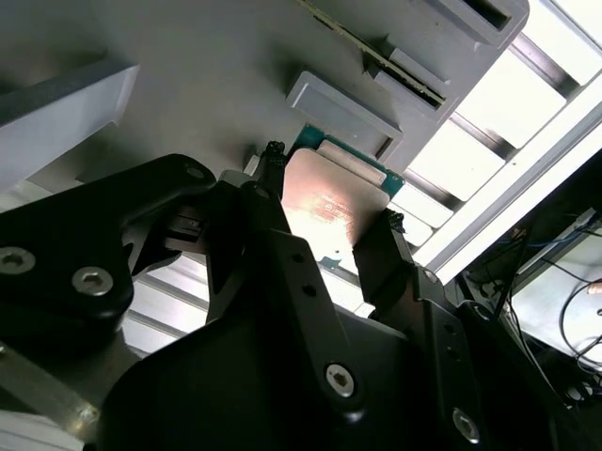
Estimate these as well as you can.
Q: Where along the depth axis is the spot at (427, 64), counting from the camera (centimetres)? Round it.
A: Around 17 cm.
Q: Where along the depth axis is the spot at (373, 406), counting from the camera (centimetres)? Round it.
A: Around 7 cm.
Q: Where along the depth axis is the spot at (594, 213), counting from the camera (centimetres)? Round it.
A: Around 89 cm.
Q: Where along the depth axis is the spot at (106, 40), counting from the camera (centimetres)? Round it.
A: Around 17 cm.
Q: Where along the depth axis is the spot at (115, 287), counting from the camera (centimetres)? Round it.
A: Around 7 cm.
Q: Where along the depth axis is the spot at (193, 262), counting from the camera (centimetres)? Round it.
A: Around 25 cm.
